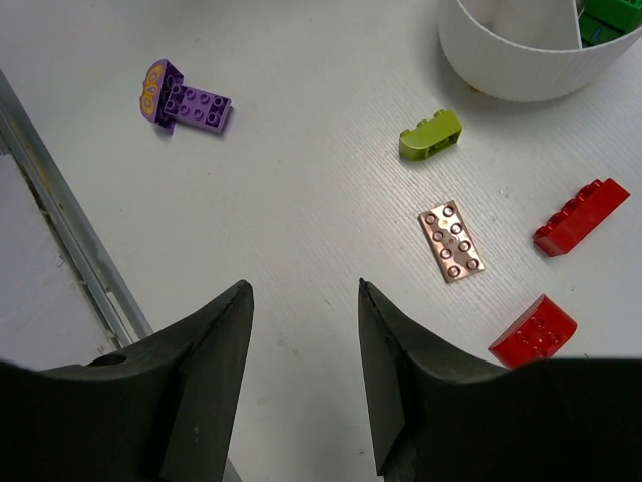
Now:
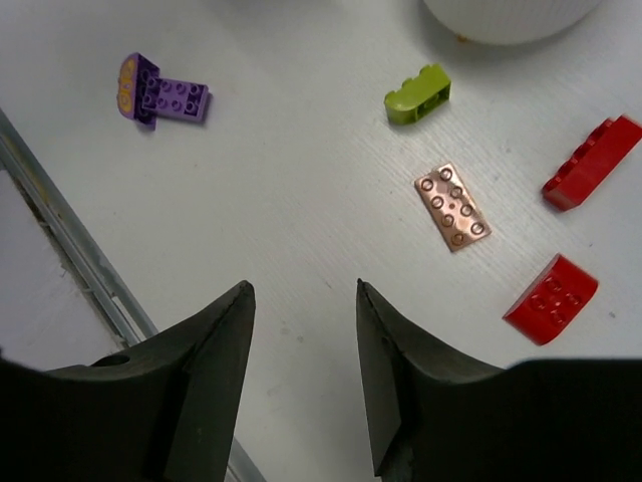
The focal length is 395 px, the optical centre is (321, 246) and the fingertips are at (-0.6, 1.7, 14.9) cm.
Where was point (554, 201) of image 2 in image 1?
[543, 247]
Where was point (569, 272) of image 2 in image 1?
[551, 313]
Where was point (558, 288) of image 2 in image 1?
[541, 326]
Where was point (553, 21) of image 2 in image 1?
[557, 88]
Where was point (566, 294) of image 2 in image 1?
[547, 333]
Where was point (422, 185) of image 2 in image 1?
[426, 218]
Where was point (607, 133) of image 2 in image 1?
[596, 191]
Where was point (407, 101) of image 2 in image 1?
[421, 141]
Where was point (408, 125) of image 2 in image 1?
[417, 162]
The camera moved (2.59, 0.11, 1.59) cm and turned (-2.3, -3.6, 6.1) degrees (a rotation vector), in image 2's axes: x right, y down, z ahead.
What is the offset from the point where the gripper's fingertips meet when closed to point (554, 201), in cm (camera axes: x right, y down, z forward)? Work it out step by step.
In image 1: (543, 247)
Lens distortion: small
Corrected for the turn = (543, 247) rotated by (2.3, 3.6, -6.1) degrees = (575, 205)
Shift in x = 575 − 554 = 21 px
Pixels from centre = 575 − 321 = 254 px
Depth = (focal length × move right − pixels from centre × move ahead) ÷ shift = (395 × 2.59 − 254 × 1.59) ÷ 21 = (1023.05 − 403.86) ÷ 21 = 619.19 ÷ 21 = 29.5 cm
Right of the camera ≈ 17.6 cm
Down from the camera ≈ -3.4 cm
From the fingertips = (right, down, depth) − fingertips = (17.6, -3.4, 29.5) − (-0.6, 1.7, 14.9) = (18.2, -5.1, 14.6) cm
Would the fingertips close on that exact spot? no
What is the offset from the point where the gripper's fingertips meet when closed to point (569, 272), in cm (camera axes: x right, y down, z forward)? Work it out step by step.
In image 1: (551, 313)
Lens distortion: small
Corrected for the turn = (551, 313) rotated by (2.3, 3.6, -6.1) degrees = (590, 272)
Shift in x = 590 − 569 = 21 px
Pixels from centre = 590 − 321 = 269 px
Depth = (focal length × move right − pixels from centre × move ahead) ÷ shift = (395 × 2.59 − 269 × 1.59) ÷ 21 = (1023.05 − 427.71) ÷ 21 = 595.34 ÷ 21 = 28.3 cm
Right of the camera ≈ 18.1 cm
Down from the camera ≈ 1.9 cm
From the fingertips = (right, down, depth) − fingertips = (18.1, 1.9, 28.3) − (-0.6, 1.7, 14.9) = (18.7, 0.2, 13.4) cm
Would the fingertips close on that exact spot? no
